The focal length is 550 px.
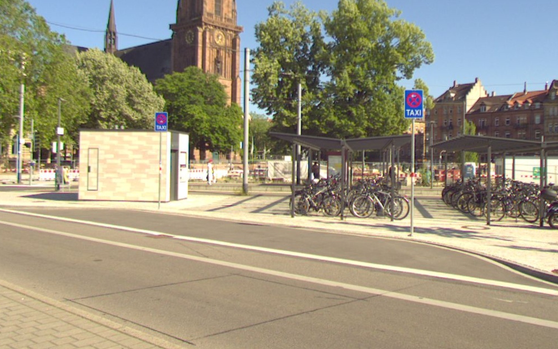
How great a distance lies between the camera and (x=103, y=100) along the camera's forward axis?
231 ft

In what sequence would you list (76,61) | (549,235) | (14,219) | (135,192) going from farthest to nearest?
(76,61), (135,192), (14,219), (549,235)

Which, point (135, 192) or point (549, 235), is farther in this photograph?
point (135, 192)

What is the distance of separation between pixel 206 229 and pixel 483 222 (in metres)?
8.60

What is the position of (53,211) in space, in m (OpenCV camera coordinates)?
(-7.69, 1.22, 19.46)

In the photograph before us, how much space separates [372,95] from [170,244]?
5790 cm

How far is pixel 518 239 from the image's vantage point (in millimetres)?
12857

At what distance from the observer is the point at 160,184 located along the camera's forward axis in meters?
22.3

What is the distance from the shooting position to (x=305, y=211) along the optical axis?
1744 cm

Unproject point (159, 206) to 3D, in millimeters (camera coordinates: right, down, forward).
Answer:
(-4561, 1183, 21576)

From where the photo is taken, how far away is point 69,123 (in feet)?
254

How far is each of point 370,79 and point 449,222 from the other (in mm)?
43065

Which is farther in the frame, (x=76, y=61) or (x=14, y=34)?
(x=76, y=61)

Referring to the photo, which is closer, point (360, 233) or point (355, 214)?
point (360, 233)

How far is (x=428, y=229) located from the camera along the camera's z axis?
48.6ft

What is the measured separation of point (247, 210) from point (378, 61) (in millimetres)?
42954

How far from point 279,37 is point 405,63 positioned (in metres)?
15.2

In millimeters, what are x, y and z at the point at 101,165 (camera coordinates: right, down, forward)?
(-7123, -360, 22731)

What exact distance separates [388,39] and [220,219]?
48906mm

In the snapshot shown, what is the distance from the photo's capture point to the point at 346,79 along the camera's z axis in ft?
186

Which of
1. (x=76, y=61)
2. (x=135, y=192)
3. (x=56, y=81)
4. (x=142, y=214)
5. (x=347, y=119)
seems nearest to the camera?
(x=142, y=214)

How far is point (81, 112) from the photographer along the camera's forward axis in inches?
2889

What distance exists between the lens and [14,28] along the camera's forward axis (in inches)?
2502
